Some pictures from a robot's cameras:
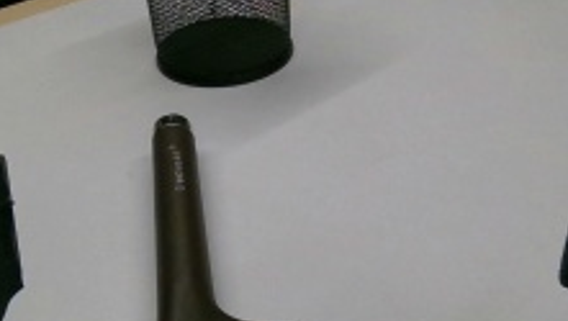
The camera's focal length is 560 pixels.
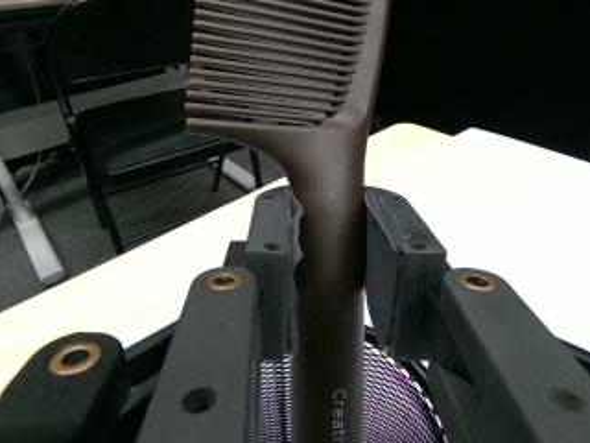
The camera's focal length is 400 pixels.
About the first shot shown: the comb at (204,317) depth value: 17 cm.
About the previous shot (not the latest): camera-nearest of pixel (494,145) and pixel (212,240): Pixel (212,240).
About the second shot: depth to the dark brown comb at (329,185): 10 cm.
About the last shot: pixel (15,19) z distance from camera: 73 cm.
